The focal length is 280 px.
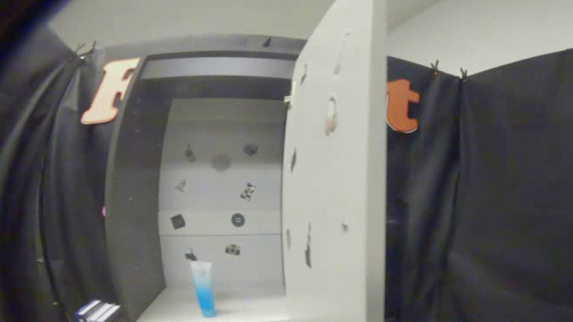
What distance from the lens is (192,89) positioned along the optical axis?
0.762m

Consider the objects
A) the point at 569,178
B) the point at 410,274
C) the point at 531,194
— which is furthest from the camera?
the point at 410,274

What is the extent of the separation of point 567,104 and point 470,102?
517 millimetres

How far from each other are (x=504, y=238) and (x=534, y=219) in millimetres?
165

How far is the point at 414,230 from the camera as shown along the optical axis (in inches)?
41.07

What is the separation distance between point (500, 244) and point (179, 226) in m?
1.150

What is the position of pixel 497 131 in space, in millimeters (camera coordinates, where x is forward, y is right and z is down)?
(960, 855, -197)

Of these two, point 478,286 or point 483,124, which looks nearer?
point 478,286

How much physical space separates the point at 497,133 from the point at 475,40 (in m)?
0.733

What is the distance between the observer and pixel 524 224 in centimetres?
74.1

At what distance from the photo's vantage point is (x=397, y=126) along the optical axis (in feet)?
3.655

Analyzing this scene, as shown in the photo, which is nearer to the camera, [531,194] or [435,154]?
[531,194]

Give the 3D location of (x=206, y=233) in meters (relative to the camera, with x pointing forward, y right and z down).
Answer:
(0.777, -0.242, 0.218)

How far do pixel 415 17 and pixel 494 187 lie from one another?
1.739 meters

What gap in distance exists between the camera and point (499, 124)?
954mm

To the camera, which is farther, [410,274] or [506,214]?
[410,274]

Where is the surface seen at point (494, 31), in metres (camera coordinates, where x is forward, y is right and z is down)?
(1.082, 0.963, -0.904)

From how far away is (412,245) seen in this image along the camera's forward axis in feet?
3.372

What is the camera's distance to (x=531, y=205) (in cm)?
72.9

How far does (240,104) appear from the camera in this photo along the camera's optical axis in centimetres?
89.2

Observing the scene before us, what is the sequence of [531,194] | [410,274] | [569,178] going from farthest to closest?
[410,274], [531,194], [569,178]

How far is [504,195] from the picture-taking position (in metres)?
0.861

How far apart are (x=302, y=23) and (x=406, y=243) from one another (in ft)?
6.884
